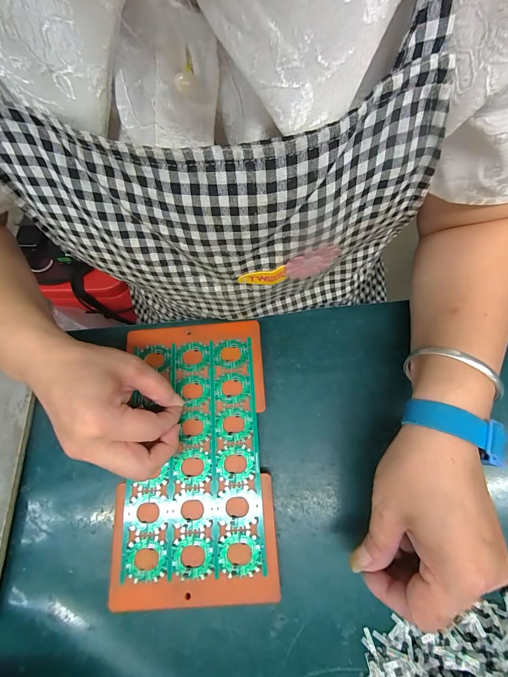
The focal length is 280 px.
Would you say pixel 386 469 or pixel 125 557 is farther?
pixel 125 557

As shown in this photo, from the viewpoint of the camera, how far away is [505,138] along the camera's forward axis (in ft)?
0.54

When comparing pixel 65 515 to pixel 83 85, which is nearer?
pixel 83 85

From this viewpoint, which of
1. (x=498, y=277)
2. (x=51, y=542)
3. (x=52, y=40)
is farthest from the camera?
(x=51, y=542)

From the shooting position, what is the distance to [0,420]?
28.0cm

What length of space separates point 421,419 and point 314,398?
0.360ft

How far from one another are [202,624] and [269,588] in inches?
2.62

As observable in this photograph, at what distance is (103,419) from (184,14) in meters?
0.21

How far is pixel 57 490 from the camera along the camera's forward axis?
269 mm

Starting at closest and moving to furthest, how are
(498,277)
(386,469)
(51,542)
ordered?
(386,469) → (498,277) → (51,542)

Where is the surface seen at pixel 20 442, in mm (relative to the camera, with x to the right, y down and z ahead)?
(-229, 102, 276)

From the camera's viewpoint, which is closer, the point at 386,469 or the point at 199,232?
the point at 199,232

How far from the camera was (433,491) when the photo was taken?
16.9 centimetres

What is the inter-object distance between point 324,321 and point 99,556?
0.31 m

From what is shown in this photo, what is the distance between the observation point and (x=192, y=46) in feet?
0.41

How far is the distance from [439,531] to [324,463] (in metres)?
0.11

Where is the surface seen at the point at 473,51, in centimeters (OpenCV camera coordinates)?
(9.4, -12.3, 12.0)

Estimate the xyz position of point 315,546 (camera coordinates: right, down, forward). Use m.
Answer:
(0.054, 0.182, 0.246)

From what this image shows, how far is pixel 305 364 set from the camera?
11.60 inches

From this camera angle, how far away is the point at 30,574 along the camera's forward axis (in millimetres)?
252

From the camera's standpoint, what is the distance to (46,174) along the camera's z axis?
0.536 feet

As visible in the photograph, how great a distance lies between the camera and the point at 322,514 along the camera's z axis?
0.828ft

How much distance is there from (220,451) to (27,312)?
0.20m
